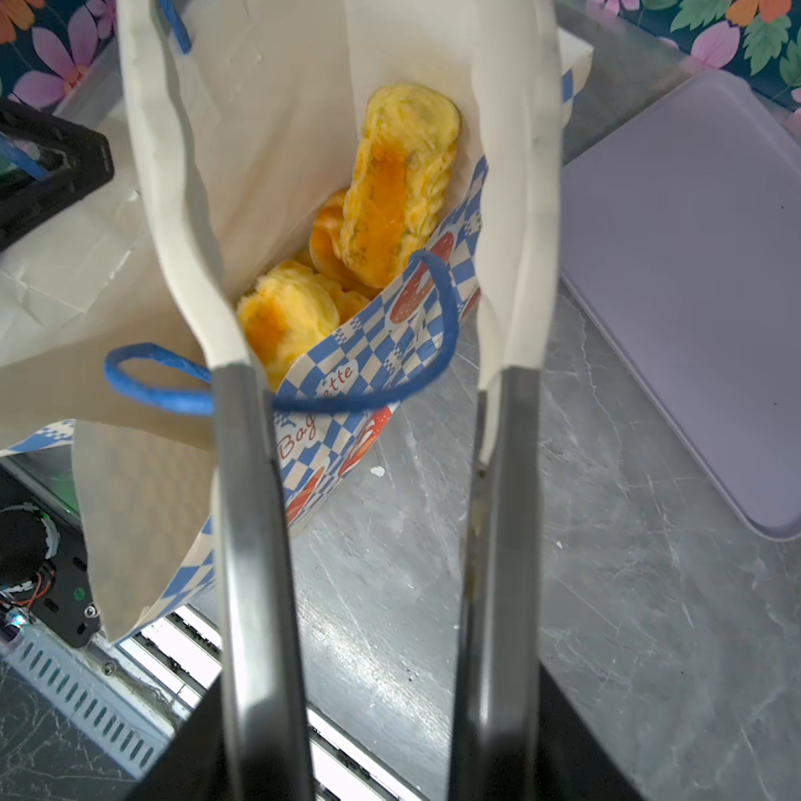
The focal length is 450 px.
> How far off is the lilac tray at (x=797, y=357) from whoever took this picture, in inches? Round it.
Around 17 in
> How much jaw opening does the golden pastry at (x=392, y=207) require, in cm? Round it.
Around 6 cm
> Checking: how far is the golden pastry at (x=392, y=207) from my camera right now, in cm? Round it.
Around 30 cm
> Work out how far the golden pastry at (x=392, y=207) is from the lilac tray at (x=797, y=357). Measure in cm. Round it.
Around 42 cm
